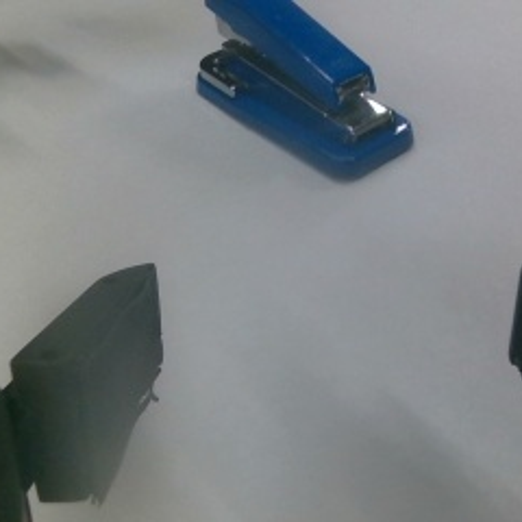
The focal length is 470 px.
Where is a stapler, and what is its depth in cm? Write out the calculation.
Pixel: (286, 79)
Opposite edges: (268, 134), (333, 36)
Apparent span = sqrt((333 - 268)^2 + (134 - 36)^2) = 118 px
Physical span ≈ 5.4 cm
Depth = focal length * physical span / apparent span = 470 * 5.4 / 118 = 21.5 cm
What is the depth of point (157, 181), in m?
0.224
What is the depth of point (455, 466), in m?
0.127
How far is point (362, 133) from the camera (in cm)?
21.1
